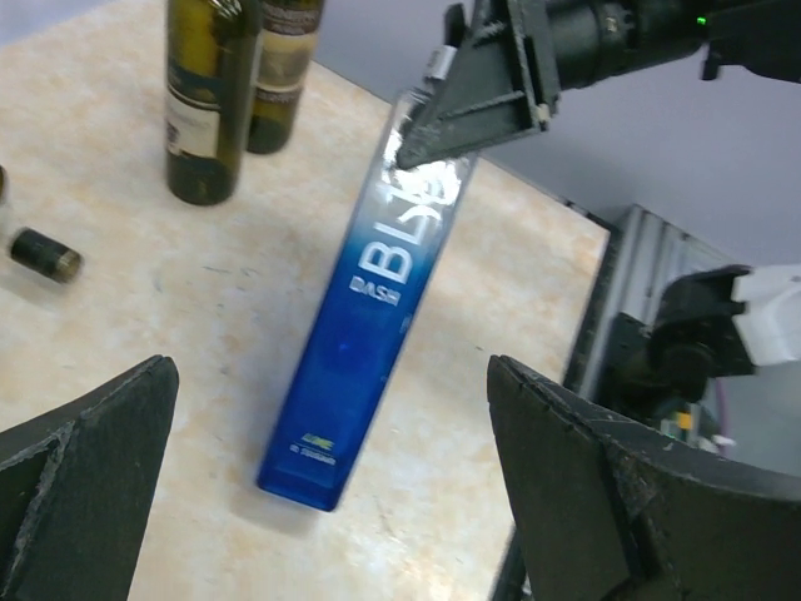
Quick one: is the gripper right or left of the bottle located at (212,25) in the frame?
right

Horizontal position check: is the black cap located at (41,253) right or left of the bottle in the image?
left

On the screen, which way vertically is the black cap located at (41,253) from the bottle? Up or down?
down

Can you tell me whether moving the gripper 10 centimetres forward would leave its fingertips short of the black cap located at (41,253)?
yes

